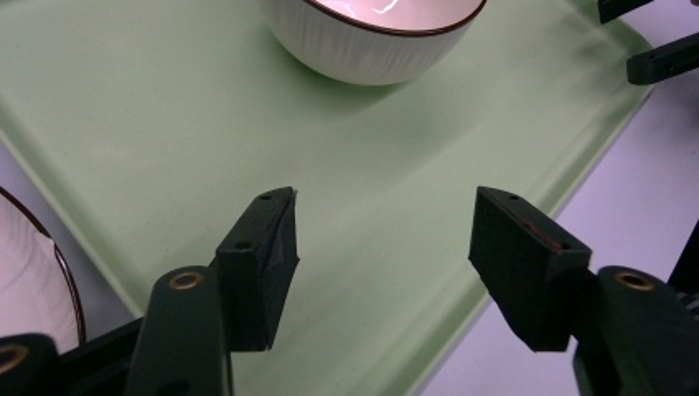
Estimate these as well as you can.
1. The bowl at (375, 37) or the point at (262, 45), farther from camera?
The point at (262, 45).
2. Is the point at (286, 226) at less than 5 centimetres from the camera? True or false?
False.
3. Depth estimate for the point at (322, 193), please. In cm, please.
Approximately 17.4 centimetres.
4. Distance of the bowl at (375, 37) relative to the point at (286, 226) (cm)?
Approximately 8.8 centimetres.
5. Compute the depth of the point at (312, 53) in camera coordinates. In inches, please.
Approximately 6.2 inches.
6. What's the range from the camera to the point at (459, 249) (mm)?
Approximately 178 millimetres.
